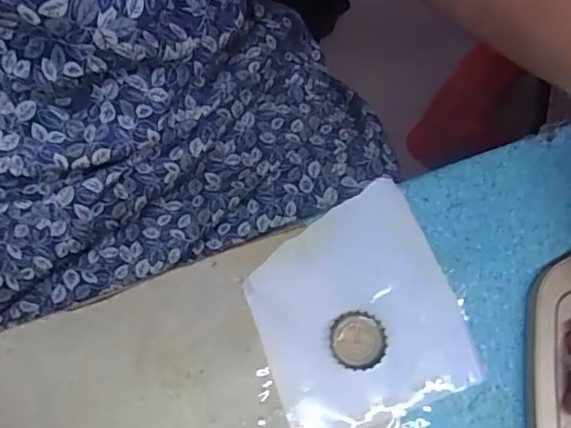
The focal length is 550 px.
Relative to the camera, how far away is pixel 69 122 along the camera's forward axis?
393 millimetres

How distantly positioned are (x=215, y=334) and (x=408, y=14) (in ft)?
3.15

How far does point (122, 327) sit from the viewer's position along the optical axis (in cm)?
27.5

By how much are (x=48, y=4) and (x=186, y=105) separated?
185 millimetres

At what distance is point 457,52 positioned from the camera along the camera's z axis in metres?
1.05

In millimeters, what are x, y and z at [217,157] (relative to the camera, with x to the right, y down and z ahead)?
(-59, -50, 480)

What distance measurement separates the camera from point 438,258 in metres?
0.29

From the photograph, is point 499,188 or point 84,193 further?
point 84,193

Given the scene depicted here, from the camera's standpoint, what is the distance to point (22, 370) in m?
0.27

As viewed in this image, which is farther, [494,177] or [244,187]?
[244,187]

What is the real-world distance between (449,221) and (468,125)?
0.58 metres

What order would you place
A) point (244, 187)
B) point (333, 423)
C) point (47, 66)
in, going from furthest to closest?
1. point (244, 187)
2. point (47, 66)
3. point (333, 423)

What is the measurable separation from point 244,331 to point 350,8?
3.164 ft

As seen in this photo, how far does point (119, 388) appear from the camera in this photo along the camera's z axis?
0.27 metres

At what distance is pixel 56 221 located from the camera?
0.41 meters

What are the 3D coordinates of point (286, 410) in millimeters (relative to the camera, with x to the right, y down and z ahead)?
(1, 95, 265)

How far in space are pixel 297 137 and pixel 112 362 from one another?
278 millimetres

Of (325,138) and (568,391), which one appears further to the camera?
(325,138)

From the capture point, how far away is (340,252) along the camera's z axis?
289 millimetres

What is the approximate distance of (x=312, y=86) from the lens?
52.7 centimetres

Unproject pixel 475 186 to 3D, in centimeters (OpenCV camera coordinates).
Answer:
(10.6, -1.5, 30.6)

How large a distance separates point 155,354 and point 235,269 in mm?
58

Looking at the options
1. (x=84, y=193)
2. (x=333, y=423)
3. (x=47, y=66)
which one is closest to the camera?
(x=333, y=423)
